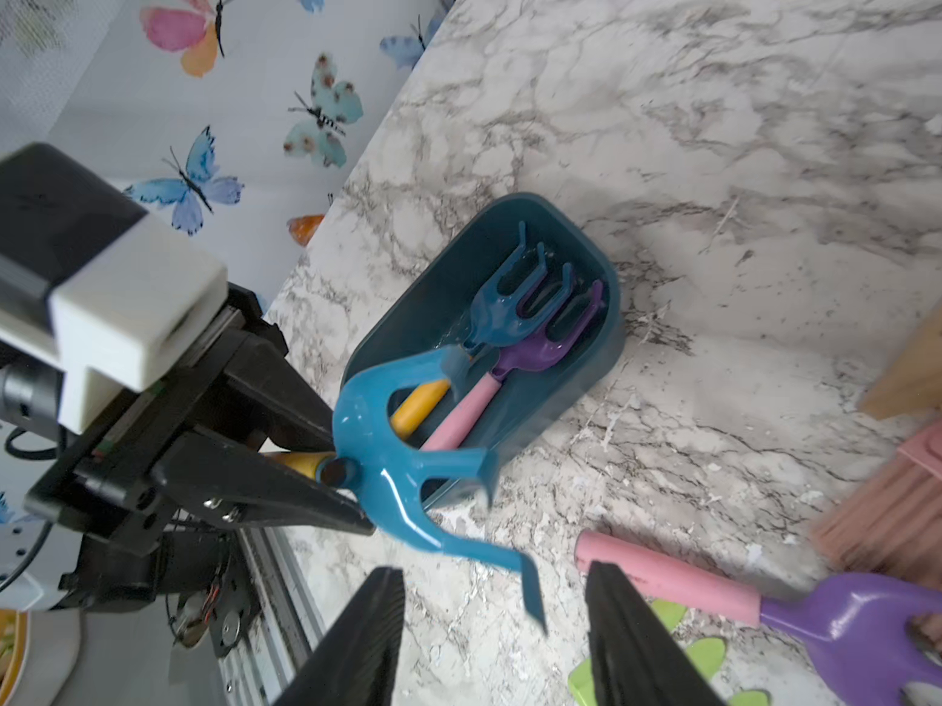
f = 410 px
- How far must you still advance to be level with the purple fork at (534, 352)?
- About 23.3 cm.
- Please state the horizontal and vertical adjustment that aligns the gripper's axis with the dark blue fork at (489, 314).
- It's 0.3 cm right and 3.4 cm down in the gripper's frame.
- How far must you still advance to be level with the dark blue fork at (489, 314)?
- About 26.5 cm.
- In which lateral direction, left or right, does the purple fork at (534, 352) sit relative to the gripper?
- Pretty sure it's right.
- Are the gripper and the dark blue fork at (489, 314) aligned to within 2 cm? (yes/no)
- no
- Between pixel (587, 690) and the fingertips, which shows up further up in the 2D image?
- The fingertips are further up in the 2D image.
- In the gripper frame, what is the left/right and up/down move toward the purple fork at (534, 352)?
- Aligning the claw with the purple fork at (534, 352) in the gripper's own frame takes 3.9 cm right and 5.3 cm down.
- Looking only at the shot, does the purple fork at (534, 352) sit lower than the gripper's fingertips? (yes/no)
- No.
